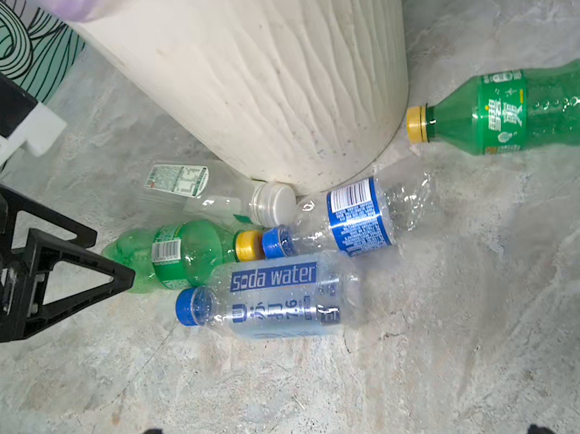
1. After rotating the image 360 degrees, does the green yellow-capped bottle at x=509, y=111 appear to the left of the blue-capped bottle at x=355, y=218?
no
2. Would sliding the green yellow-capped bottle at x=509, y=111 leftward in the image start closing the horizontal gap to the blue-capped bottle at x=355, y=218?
yes
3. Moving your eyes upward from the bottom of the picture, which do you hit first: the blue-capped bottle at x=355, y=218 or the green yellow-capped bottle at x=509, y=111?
the blue-capped bottle
